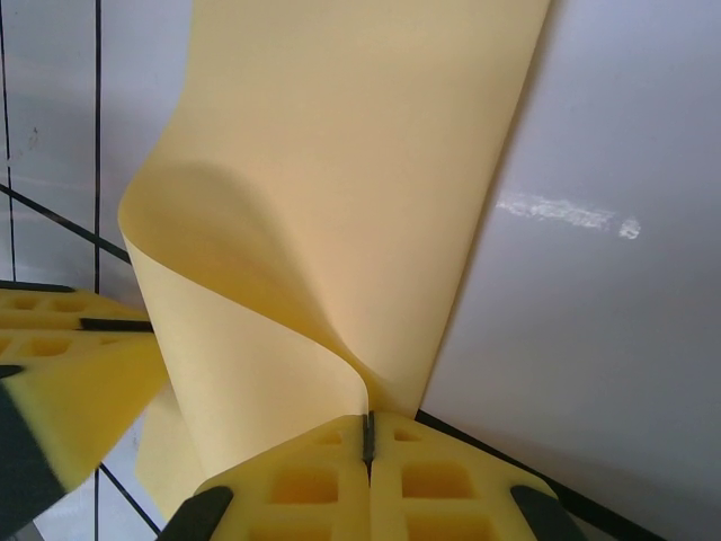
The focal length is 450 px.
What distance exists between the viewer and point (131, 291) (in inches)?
6.17

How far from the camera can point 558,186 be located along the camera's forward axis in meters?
0.068

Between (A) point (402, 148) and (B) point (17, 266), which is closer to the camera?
(A) point (402, 148)

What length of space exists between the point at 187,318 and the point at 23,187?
159 mm

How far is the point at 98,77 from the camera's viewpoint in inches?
6.03

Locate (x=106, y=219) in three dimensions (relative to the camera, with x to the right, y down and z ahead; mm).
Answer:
(-93, -21, 162)

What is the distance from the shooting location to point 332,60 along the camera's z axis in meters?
0.089

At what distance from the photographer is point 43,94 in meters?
0.184

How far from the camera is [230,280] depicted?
0.386 ft

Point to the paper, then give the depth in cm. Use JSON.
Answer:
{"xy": [338, 169], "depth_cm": 9.2}

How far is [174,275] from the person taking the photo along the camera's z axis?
0.381ft

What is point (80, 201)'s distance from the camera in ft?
0.569

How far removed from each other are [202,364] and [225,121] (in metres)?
0.064

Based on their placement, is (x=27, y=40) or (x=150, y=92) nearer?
(x=150, y=92)

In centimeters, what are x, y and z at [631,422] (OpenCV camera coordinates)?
(4.0, 2.2, 6.6)

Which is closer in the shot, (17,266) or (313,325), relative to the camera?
(313,325)

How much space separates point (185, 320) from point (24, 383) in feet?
0.121

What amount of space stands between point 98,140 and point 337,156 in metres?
0.114
